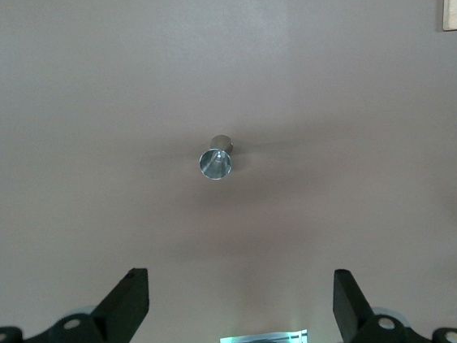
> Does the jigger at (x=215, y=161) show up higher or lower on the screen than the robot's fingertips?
In the 2D image, the jigger at (x=215, y=161) appears higher than the robot's fingertips.
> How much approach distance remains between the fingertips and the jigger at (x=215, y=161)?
Estimated 33.3 cm.
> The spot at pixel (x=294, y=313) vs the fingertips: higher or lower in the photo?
The spot at pixel (x=294, y=313) is lower in the photo.
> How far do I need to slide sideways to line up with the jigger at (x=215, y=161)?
6.4 cm to the left, approximately.
